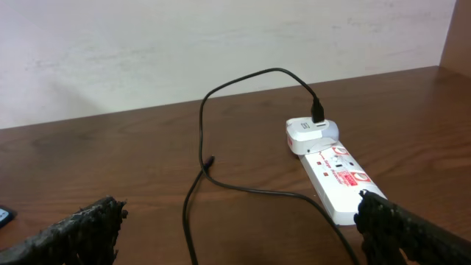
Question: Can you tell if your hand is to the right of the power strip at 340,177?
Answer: no

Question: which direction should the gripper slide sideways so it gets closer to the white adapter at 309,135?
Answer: right

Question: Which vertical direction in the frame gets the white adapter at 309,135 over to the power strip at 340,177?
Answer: down

